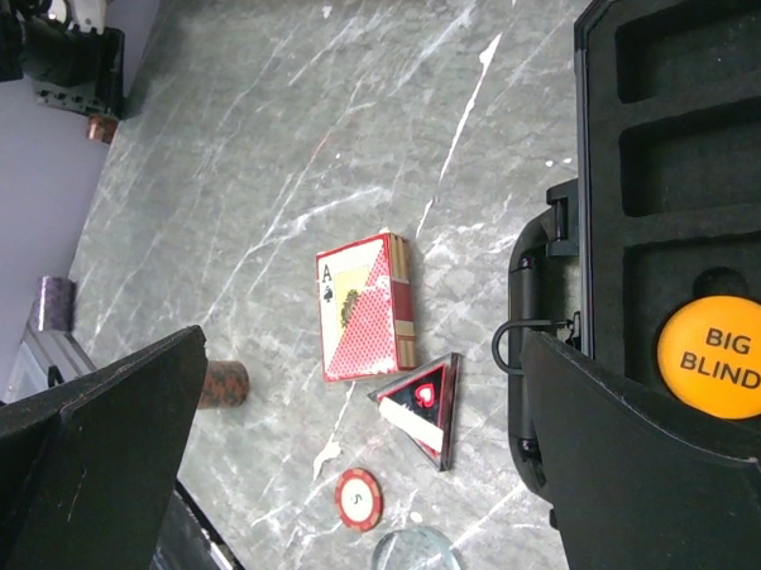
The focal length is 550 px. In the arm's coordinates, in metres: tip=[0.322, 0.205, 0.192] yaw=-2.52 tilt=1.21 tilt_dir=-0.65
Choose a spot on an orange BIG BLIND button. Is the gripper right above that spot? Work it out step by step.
Orange BIG BLIND button: at (728, 345)
Going straight down, the gripper lands at: (590, 371)
Offset right in the picture ≈ 0.068 m
Offset up in the picture ≈ 0.005 m
Picture right, in the arm's axes = (cos(yaw), sin(yaw)) = (cos(-2.52), sin(-2.52)) = (-0.813, -0.582)
Picture up, in the arm's axes = (-sin(yaw), cos(yaw)) = (0.582, -0.813)
Move = offset right × picture right + offset up × picture up = 0.068 × (-0.813, -0.582) + 0.005 × (0.582, -0.813) = (-0.052, -0.044) m
Target = tip + move = (0.322, 0.205) + (-0.052, -0.044) = (0.270, 0.161) m
Length of the move = √((-0.052)² + (-0.044)²) = 0.068 m
Lined up (within 0.02 m)? 0.068 ≥ 0.02, so no
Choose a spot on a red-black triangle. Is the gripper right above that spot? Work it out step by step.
Red-black triangle: at (422, 389)
Going straight down, the gripper lands at: (590, 371)
Offset right in the picture ≈ -0.101 m
Offset up in the picture ≈ -0.007 m
Picture right, in the arm's axes = (cos(yaw), sin(yaw)) = (cos(-2.52), sin(-2.52)) = (-0.813, -0.582)
Picture up, in the arm's axes = (-sin(yaw), cos(yaw)) = (0.582, -0.813)
Move = offset right × picture right + offset up × picture up = -0.101 × (-0.813, -0.582) + (-0.007) × (0.582, -0.813) = (0.078, 0.064) m
Target = tip + move = (0.322, 0.205) + (0.078, 0.064) = (0.400, 0.269) m
Length of the move = √(0.078² + 0.064²) = 0.101 m
Lined up (within 0.02 m)? 0.101 ≥ 0.02, so no
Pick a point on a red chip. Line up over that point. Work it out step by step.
Red chip: at (359, 502)
Going straight down, the gripper lands at: (590, 371)
Offset right in the picture ≈ -0.158 m
Offset up in the picture ≈ -0.080 m
Picture right, in the arm's axes = (cos(yaw), sin(yaw)) = (cos(-2.52), sin(-2.52)) = (-0.813, -0.582)
Picture up, in the arm's axes = (-sin(yaw), cos(yaw)) = (0.582, -0.813)
Move = offset right × picture right + offset up × picture up = -0.158 × (-0.813, -0.582) + (-0.080) × (0.582, -0.813) = (0.082, 0.157) m
Target = tip + move = (0.322, 0.205) + (0.082, 0.157) = (0.404, 0.362) m
Length of the move = √(0.082² + 0.157²) = 0.177 m
Lined up to begin with (within 0.02 m)? 0.177 ≥ 0.02, so no
